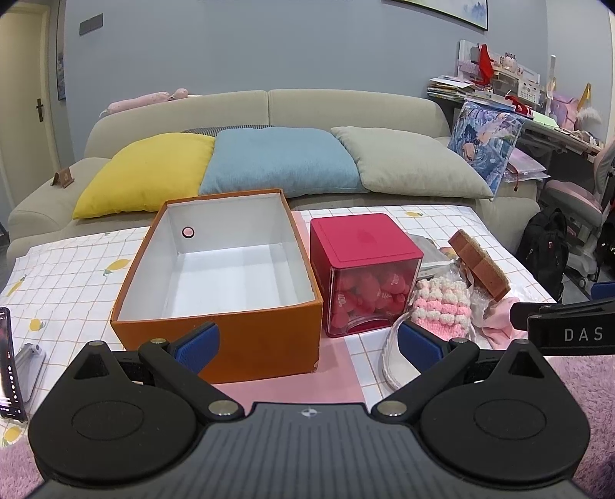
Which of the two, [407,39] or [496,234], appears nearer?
[496,234]

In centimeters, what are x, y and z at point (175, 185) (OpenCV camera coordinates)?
(-33.2, -17.7, 64.1)

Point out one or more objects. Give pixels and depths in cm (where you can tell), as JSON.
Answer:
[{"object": "phone", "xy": [9, 361]}, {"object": "empty orange box", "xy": [263, 342], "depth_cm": 27.4}, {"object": "pink-and-white crocheted pouch", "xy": [441, 307], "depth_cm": 34.9}, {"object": "brown toast-shaped cushion", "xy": [480, 264], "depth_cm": 36.1}, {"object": "red-lidded clear cube", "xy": [365, 268]}]

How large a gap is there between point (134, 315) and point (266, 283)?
0.726 feet

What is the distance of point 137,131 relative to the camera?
43.66 inches

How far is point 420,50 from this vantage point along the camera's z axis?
49.79 inches

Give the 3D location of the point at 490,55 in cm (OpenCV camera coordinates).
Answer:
(113.7, -126.8, 119.0)

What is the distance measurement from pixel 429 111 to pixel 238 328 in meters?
1.55

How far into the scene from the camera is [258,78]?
4.136 feet

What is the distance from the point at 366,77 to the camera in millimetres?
1337

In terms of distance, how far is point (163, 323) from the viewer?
23.7cm

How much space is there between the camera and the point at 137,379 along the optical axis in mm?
84

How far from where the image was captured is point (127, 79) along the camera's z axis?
1097 millimetres

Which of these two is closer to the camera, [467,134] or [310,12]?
[467,134]

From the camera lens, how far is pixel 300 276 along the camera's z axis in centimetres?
35.9

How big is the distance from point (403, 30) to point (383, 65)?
0.27 metres

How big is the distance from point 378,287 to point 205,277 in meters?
0.29

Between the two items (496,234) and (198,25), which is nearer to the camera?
(496,234)
